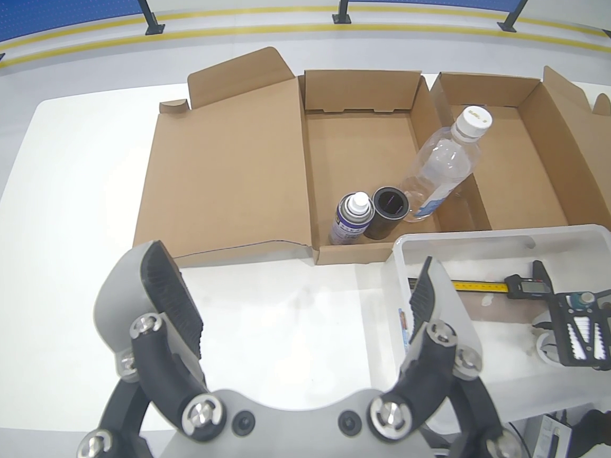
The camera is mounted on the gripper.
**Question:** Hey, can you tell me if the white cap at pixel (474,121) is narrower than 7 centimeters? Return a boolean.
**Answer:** True

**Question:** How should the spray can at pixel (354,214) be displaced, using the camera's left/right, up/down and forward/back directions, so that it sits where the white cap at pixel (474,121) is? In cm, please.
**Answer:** 10.5 right, 8.5 up, 5.6 back

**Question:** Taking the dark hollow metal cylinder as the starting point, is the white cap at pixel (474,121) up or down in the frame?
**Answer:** up

